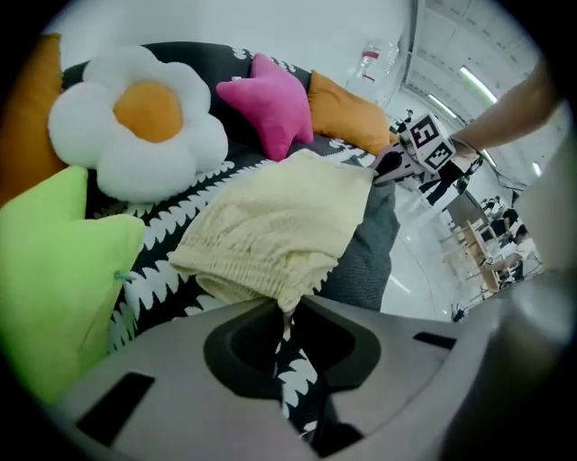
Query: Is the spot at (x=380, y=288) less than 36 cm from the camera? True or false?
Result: True
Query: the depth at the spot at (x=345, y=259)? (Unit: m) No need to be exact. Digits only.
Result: 0.21
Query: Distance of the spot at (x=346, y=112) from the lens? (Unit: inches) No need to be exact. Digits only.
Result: 20
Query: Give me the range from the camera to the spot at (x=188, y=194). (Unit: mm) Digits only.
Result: 187
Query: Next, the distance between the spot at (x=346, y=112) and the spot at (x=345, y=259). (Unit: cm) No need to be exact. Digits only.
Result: 69
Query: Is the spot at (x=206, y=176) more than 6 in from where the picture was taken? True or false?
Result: True
